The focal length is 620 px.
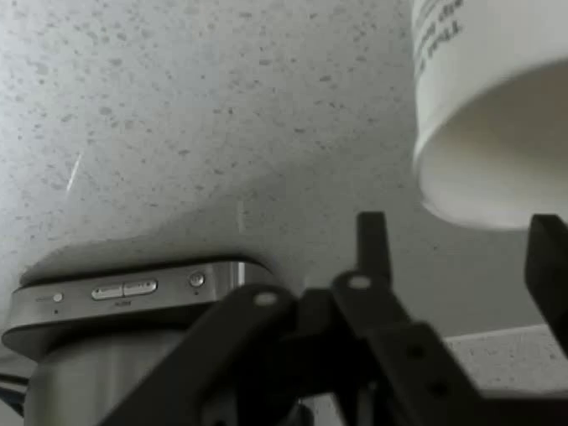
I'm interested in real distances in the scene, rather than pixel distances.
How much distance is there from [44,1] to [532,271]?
7.11 inches

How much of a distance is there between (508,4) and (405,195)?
8.77 inches

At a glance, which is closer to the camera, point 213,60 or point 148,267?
point 213,60

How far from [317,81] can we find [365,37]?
31 mm

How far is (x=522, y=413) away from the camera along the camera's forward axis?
0.087 meters

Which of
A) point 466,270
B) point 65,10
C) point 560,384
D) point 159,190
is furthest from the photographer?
point 560,384

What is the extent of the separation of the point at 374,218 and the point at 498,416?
82 mm

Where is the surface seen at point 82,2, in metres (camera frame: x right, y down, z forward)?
(-0.069, -0.073, 0.216)

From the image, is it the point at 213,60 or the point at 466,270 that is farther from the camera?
the point at 466,270

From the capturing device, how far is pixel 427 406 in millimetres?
82

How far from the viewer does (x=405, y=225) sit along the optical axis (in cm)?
38.7

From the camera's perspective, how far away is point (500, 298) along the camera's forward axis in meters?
0.518

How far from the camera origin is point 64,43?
233mm

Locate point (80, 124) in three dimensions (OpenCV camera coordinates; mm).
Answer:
(-89, -39, 278)

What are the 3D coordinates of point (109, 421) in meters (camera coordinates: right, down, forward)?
(-0.024, 0.029, 0.091)

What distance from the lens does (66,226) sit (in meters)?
0.359

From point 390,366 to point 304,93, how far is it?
19.0cm

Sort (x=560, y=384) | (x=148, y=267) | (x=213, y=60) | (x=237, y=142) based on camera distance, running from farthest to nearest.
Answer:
1. (x=560, y=384)
2. (x=148, y=267)
3. (x=237, y=142)
4. (x=213, y=60)

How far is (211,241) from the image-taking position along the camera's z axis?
38.6 cm

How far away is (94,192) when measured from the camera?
12.95 inches

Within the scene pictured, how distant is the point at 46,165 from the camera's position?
305 millimetres

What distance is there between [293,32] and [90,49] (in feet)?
0.252

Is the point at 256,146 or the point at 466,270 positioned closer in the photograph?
the point at 256,146
